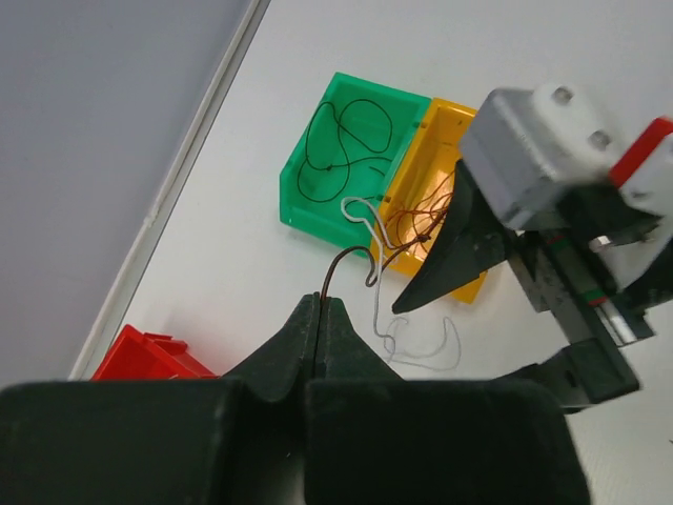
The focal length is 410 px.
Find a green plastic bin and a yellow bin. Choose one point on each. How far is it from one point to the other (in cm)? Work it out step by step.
Green plastic bin: at (380, 118), depth ≈ 49.1 cm
Yellow bin: at (422, 186), depth ≈ 48.9 cm
Gap in the image plane ≈ 9.6 cm
Depth gap = 49.1 - 48.9 = 0.2 cm
Straight-line distance = √(gap in the image plane² + depth gap²) = √(9.6² + 0.2²) = 9.6 cm
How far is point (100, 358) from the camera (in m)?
0.57
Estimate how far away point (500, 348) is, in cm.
42.6
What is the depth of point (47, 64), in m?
0.42
